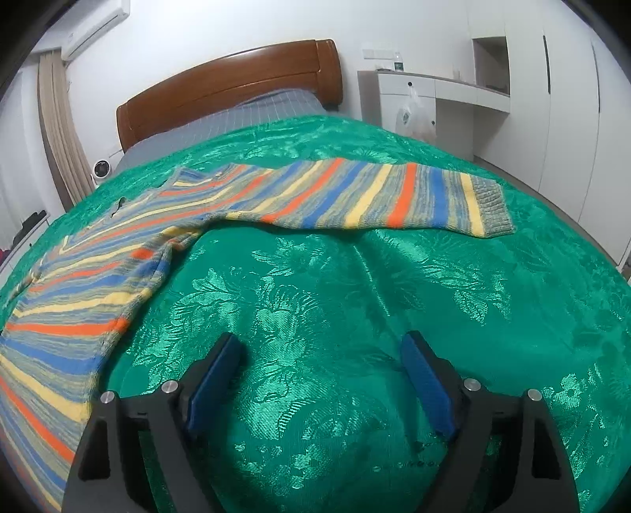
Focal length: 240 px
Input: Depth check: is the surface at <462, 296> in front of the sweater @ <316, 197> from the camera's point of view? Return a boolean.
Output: True
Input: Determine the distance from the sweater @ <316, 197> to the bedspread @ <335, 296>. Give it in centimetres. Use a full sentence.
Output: The straight-line distance between the sweater @ <316, 197> and the bedspread @ <335, 296> is 10.3 centimetres.
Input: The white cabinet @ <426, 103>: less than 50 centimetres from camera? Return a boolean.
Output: False
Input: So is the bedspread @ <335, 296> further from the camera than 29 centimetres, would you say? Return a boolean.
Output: False
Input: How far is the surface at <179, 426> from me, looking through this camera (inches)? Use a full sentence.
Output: From where the picture was taken, the surface at <179, 426> is about 2.0 inches away.
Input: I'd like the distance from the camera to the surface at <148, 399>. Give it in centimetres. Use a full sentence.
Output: Measured from the camera, the surface at <148, 399> is 5.5 centimetres away.
